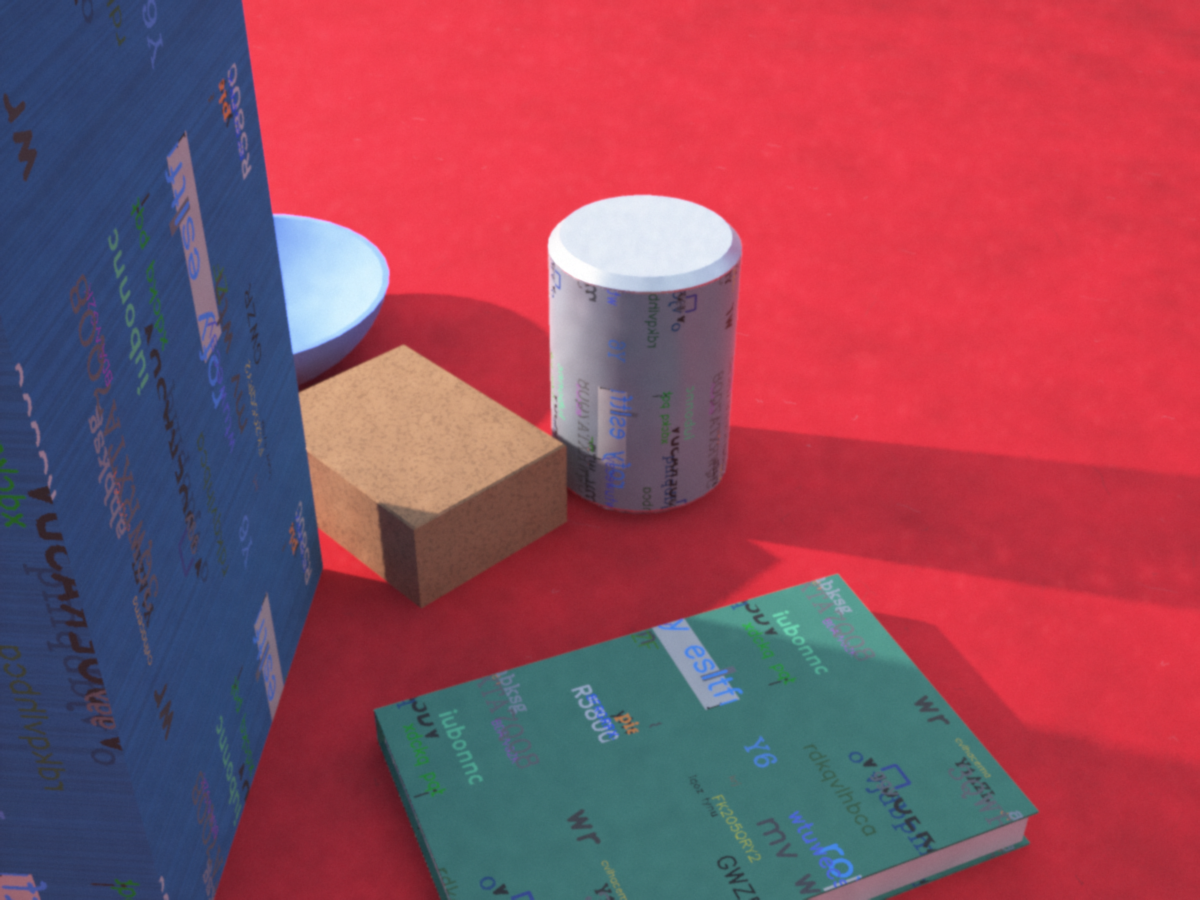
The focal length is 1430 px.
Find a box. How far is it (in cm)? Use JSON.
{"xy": [427, 473], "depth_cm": 53.9}
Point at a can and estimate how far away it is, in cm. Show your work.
Pixel: (643, 350)
Opposite edges: (645, 196), (645, 513)
Span in the image = 513 − 196 = 317 px
True span ≈ 12.6 cm
Distance = focal length × true span ÷ span in the image = 1430 × 12.6 ÷ 317 = 56.8 cm
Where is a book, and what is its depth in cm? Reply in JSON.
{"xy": [703, 766], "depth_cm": 45.4}
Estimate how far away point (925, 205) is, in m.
0.810
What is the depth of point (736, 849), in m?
0.428
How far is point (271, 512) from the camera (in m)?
0.477
